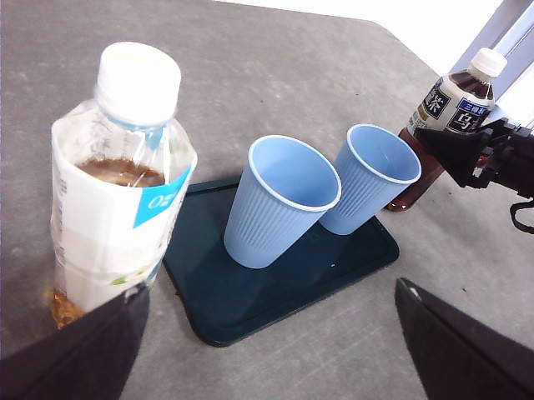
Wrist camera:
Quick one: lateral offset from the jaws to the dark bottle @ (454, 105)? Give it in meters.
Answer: right 0.18 m
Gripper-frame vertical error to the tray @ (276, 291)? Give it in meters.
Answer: down 0.13 m
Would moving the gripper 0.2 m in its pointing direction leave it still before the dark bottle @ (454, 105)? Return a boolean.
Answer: true
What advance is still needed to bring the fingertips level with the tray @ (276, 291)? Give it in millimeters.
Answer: 200 mm
